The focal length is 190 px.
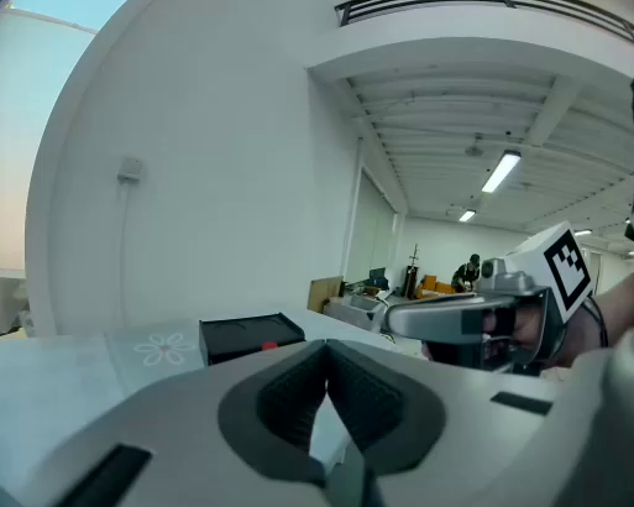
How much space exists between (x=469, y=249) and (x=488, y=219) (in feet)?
2.85

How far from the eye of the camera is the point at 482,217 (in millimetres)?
3416

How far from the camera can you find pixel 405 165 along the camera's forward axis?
2.50m

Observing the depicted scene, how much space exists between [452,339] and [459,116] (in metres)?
2.23

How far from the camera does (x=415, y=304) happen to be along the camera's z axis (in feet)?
0.42

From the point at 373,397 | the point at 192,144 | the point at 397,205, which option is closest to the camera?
the point at 373,397

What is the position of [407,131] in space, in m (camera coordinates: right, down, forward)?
(1.027, -1.410, 1.780)

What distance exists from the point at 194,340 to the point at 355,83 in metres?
2.12

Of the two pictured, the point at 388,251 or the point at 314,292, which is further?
the point at 388,251

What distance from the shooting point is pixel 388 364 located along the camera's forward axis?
7.0 cm

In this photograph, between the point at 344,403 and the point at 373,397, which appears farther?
the point at 344,403

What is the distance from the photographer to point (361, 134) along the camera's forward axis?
1.81 meters

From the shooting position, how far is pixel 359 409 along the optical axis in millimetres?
70

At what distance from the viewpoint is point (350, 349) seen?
93 millimetres

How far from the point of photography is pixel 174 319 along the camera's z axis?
68.7 centimetres

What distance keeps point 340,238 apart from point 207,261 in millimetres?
1302

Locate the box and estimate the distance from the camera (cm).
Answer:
[250,334], 42.7 cm

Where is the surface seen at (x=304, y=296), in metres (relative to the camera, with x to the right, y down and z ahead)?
(-0.100, 0.343, 1.474)
